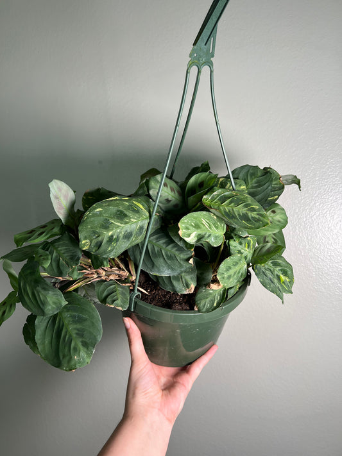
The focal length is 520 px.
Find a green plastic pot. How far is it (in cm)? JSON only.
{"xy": [181, 330], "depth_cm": 66.1}
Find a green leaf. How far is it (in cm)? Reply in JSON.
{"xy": [115, 225], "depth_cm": 57.3}
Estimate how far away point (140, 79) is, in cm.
81.0
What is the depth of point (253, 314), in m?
0.93
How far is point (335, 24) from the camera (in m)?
0.79
